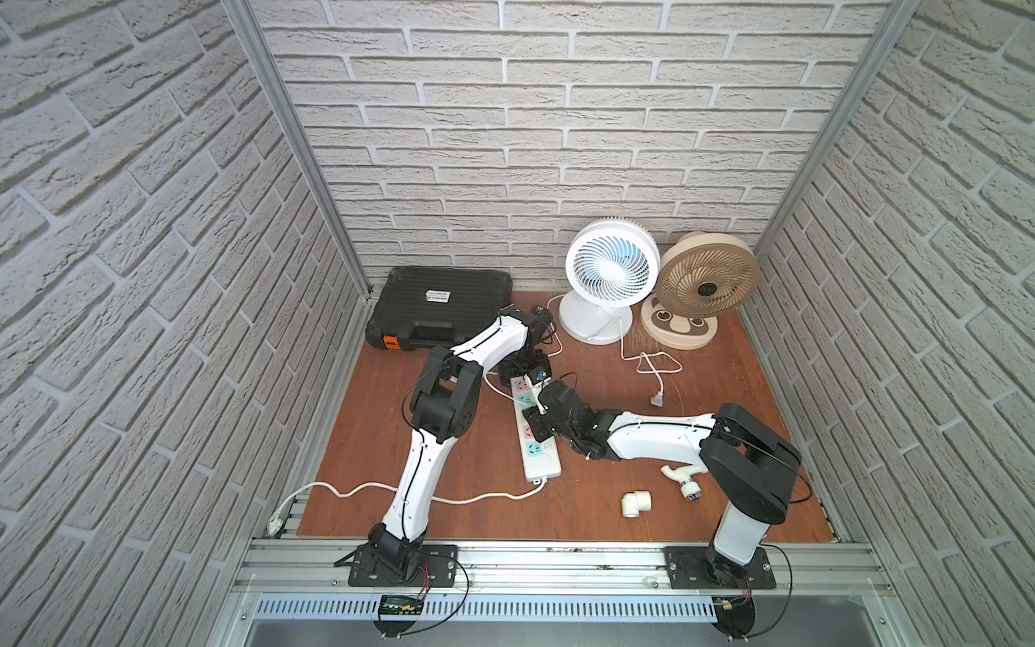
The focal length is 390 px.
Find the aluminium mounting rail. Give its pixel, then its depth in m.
(514, 569), 0.777 m
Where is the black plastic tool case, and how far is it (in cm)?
(416, 308), 109.9 cm
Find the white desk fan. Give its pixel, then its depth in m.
(613, 263), 0.904 m
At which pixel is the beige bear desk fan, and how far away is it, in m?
(704, 277), 0.918 m
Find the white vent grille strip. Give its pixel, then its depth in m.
(437, 608), 0.718 m
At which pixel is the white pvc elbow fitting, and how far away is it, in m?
(633, 503), 0.808 m
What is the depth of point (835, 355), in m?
0.864
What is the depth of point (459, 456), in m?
0.896
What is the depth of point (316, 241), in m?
0.992
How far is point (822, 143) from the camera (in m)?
0.878
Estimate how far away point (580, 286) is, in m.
0.978
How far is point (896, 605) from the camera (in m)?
0.726
